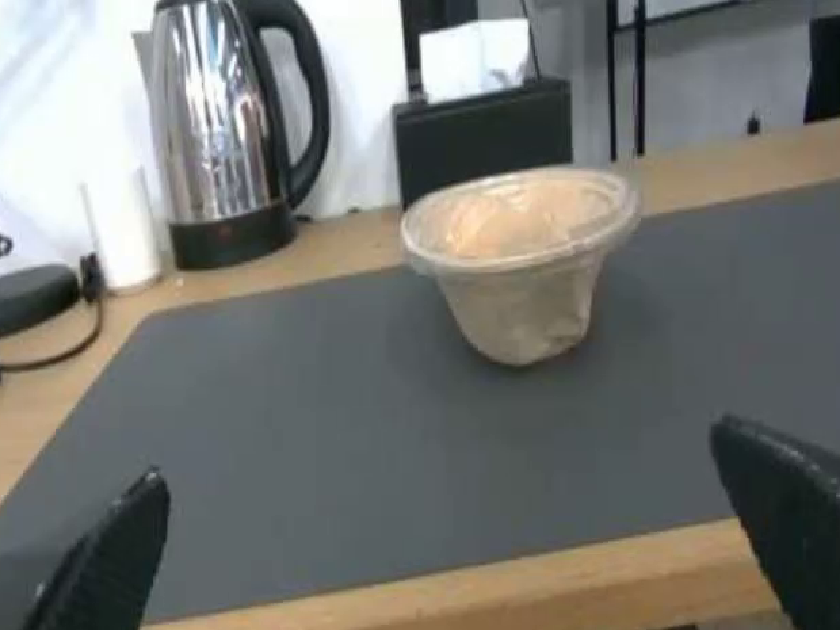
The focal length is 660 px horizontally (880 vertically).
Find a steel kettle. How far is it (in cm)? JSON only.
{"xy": [233, 184], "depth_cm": 72.5}
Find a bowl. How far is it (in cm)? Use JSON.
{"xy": [527, 313], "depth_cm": 37.8}
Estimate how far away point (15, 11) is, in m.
0.817
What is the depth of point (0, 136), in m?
0.863
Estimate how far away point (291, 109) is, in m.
0.831
